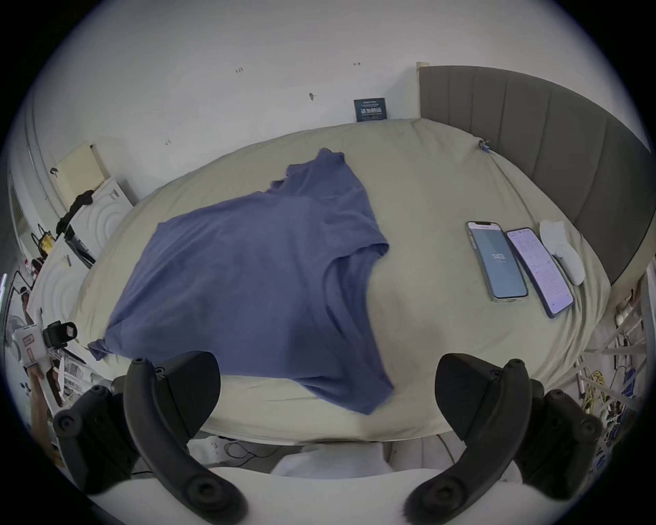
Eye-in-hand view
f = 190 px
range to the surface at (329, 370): 180 mm
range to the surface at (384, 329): 202 mm
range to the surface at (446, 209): 295 mm
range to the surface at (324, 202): 349 mm
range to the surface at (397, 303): 218 mm
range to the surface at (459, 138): 439 mm
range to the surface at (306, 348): 199 mm
